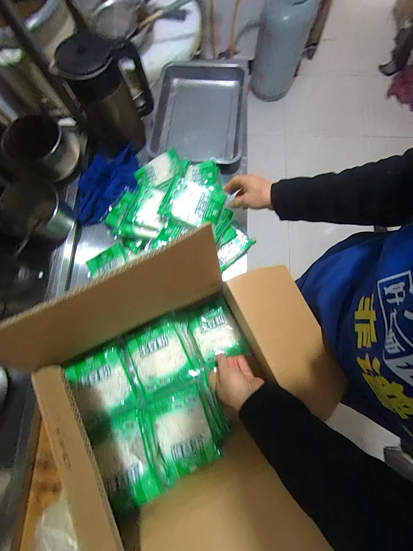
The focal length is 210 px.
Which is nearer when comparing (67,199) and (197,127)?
(67,199)

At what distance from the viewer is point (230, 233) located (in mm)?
586

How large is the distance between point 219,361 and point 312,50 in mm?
2494

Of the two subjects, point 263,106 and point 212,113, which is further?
point 263,106

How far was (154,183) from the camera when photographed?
587 mm

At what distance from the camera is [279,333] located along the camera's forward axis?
1.288 feet

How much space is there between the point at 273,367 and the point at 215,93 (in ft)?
2.947

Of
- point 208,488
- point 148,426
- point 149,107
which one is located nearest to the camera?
point 208,488

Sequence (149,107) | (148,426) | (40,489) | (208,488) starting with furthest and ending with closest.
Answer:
(149,107) > (40,489) > (148,426) > (208,488)

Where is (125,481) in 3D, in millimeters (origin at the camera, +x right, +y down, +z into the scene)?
(-148, 377, 376)

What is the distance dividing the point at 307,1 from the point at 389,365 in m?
2.049

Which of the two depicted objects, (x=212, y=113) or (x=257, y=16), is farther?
(x=257, y=16)

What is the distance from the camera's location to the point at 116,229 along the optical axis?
2.001 feet

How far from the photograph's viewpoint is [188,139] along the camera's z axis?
0.703 meters

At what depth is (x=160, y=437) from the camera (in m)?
0.409

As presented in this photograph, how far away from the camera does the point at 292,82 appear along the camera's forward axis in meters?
1.627

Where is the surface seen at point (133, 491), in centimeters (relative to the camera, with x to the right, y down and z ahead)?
(-13.1, 38.5, 36.7)

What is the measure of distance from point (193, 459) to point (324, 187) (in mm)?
599

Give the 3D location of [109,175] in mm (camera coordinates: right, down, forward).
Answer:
(-296, -305, 628)

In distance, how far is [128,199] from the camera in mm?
617

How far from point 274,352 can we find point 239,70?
2.967 feet

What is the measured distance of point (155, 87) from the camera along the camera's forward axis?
0.780 metres

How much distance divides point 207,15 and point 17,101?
1.483m
